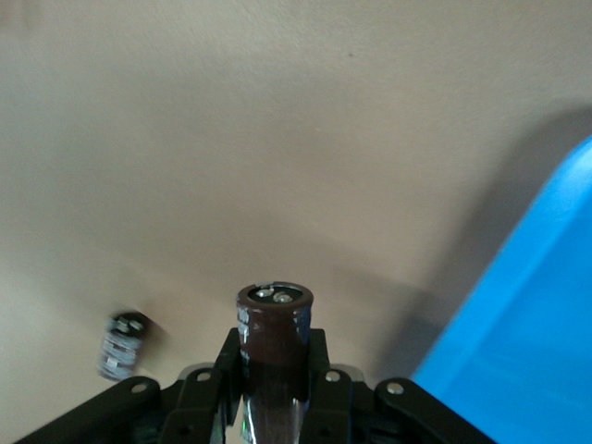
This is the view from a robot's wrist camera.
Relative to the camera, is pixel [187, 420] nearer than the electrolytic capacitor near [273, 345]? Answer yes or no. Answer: Yes
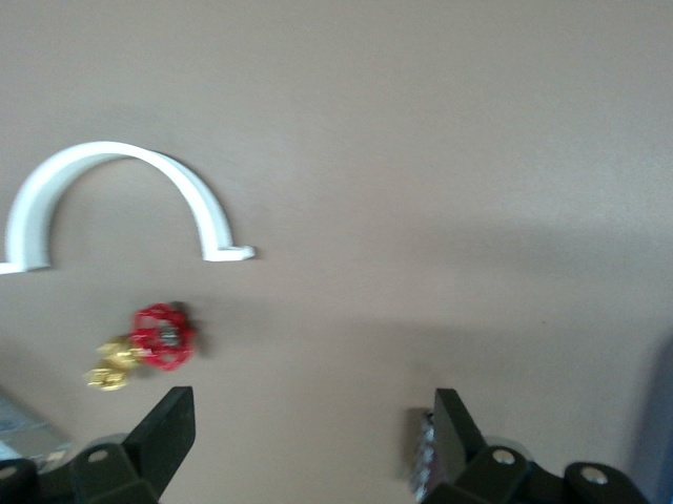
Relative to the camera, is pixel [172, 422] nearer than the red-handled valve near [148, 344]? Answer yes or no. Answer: Yes
